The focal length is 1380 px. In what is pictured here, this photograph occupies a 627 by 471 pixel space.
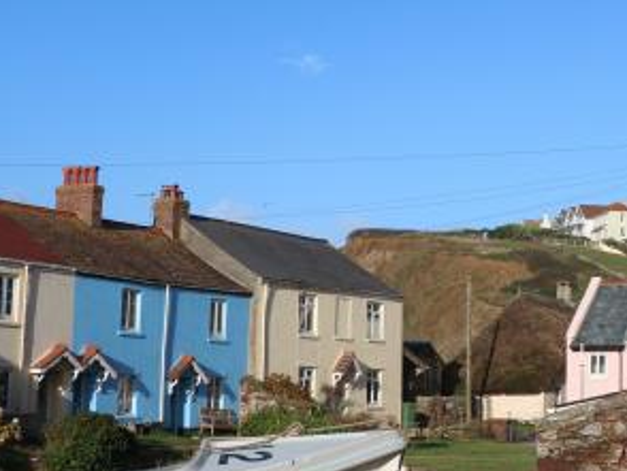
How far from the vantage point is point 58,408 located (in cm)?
4391

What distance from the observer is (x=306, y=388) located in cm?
5091

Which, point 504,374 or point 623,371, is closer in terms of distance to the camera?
point 623,371

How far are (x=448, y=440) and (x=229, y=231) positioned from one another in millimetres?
12838

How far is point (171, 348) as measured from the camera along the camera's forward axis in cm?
4886

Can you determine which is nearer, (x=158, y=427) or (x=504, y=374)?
(x=158, y=427)

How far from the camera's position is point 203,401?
4993cm

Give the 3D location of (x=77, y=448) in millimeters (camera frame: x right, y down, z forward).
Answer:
(-5290, 4825, 32310)

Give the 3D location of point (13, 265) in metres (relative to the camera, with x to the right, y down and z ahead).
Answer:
(-9.01, 0.89, 43.27)

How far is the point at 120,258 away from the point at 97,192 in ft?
13.3

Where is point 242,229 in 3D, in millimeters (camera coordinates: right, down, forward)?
(-2857, -264, 56833)

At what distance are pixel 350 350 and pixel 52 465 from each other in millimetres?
24656

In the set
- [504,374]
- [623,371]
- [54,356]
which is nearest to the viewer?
[54,356]

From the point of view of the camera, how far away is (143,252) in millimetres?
50379

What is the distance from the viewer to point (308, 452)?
10.4 meters

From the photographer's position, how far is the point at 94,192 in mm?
51380

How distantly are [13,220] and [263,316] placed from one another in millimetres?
10145

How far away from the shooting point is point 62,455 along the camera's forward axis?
3253 cm

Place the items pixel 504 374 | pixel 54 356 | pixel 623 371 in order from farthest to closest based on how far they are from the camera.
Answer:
pixel 504 374
pixel 623 371
pixel 54 356

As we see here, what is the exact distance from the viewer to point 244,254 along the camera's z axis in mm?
53877

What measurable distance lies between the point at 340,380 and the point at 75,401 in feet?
44.2

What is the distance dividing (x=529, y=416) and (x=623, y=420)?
149 ft
